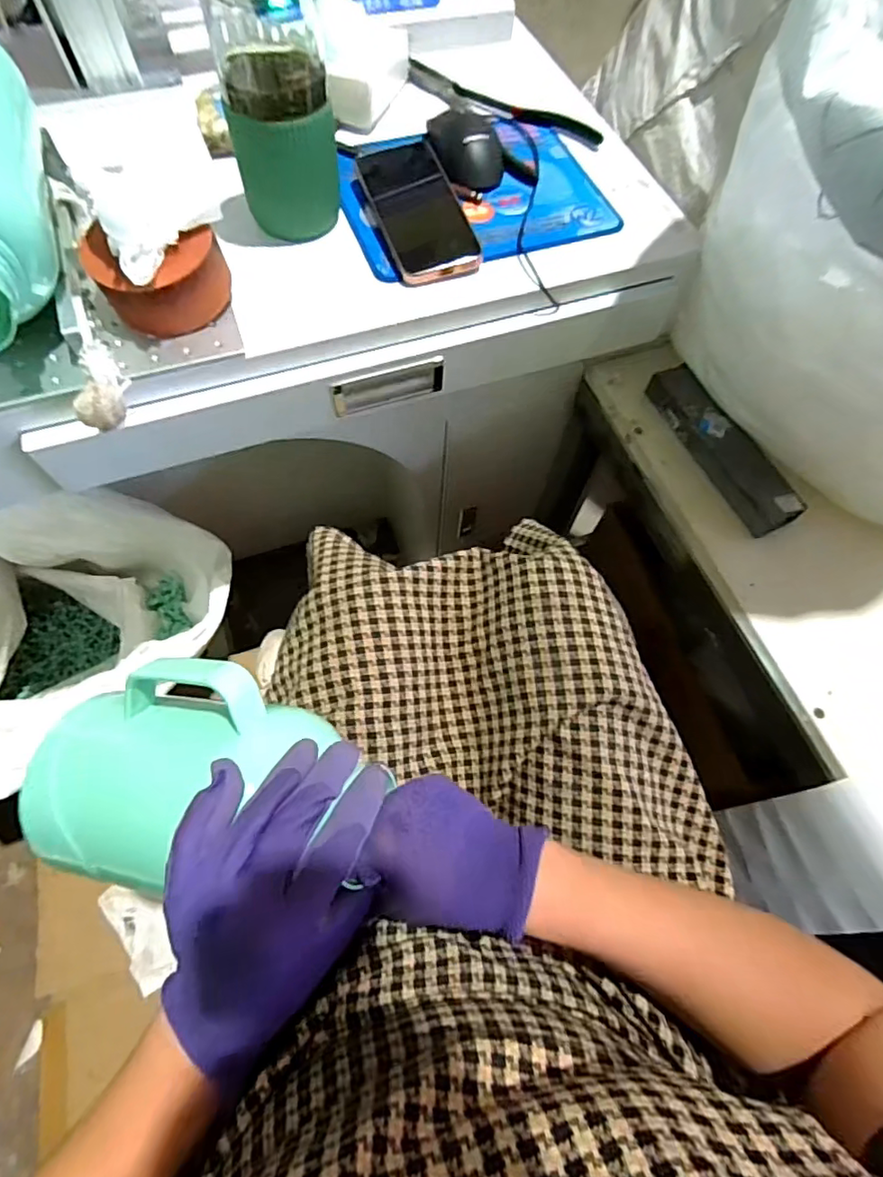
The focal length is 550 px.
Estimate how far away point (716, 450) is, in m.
0.559
